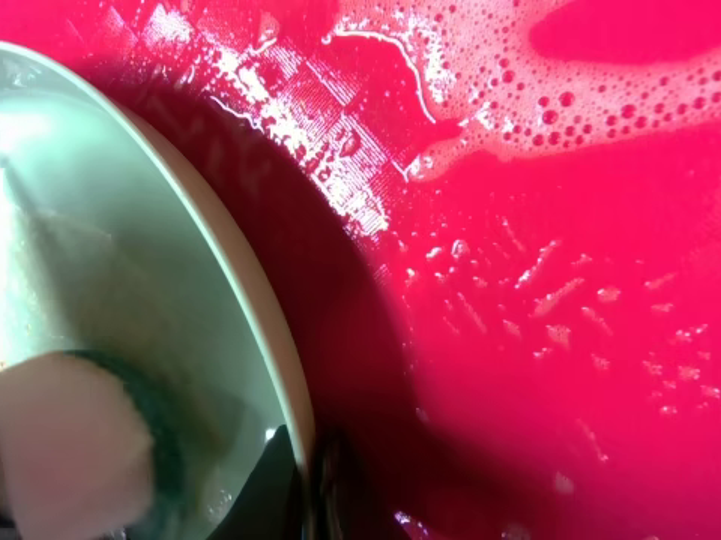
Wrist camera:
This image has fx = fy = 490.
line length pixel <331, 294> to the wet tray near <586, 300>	4 centimeters
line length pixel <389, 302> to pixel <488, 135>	3 centimeters
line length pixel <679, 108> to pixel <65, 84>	12 centimeters
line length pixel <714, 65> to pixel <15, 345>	17 centimeters
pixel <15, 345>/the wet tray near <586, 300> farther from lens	pixel <15, 345>
